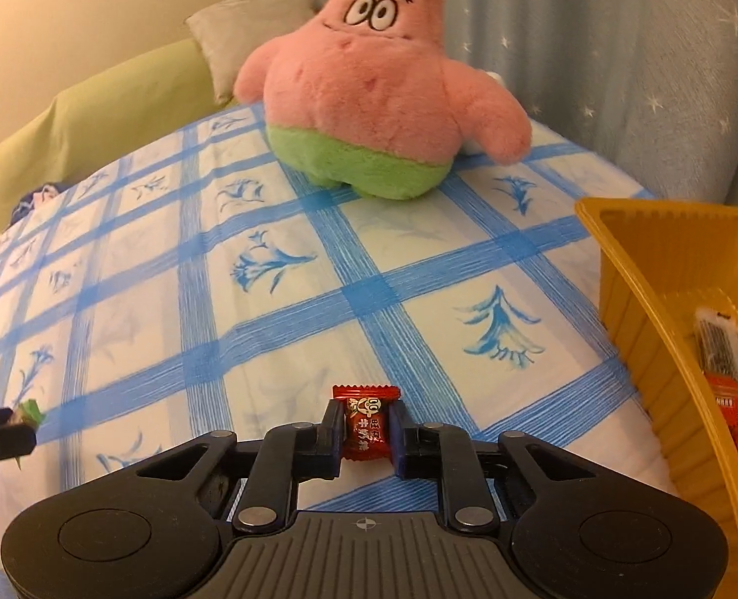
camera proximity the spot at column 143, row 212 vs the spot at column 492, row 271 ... The spot at column 492, row 271
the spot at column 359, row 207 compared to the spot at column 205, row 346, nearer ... The spot at column 205, row 346
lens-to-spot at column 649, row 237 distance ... 178 mm
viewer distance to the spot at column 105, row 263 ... 286 mm
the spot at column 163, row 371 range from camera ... 200 mm
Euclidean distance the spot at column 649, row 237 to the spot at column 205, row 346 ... 284 mm
